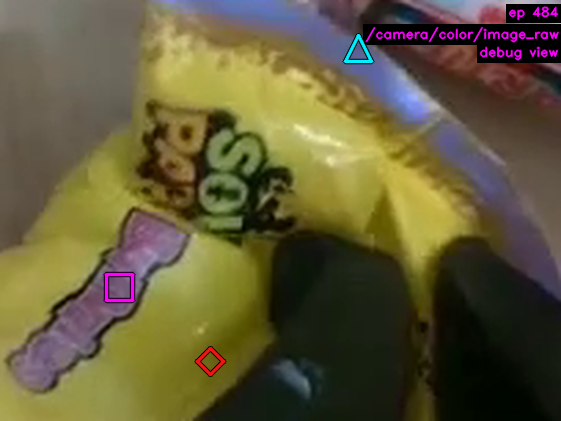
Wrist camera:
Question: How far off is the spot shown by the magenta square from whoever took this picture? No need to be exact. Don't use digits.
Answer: Ten centimetres

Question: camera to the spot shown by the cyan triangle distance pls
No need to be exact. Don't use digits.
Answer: Nine centimetres

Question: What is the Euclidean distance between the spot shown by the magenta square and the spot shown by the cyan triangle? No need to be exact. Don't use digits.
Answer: Four centimetres

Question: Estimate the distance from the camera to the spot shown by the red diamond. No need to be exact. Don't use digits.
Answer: Ten centimetres

